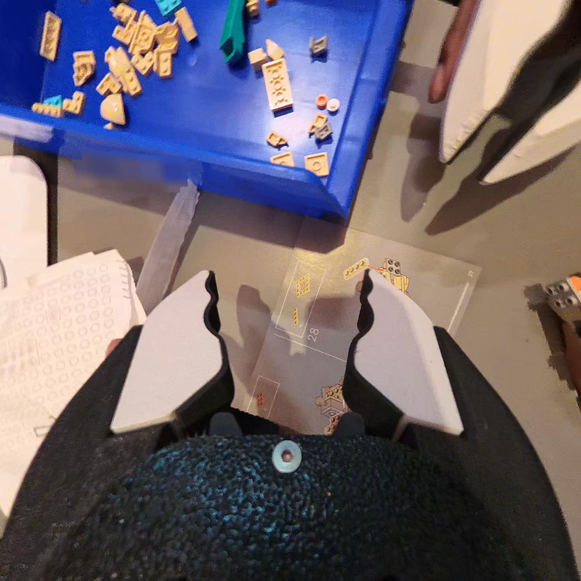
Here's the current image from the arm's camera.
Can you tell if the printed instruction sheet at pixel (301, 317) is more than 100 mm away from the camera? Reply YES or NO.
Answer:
YES
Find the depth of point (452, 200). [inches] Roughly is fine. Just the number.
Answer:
7
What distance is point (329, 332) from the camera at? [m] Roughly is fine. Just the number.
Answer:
0.18
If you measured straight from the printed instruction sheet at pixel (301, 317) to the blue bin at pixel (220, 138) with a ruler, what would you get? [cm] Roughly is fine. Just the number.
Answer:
15
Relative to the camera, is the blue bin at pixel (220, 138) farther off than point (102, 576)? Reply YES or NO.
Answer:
YES
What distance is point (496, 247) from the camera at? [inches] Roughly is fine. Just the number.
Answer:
7
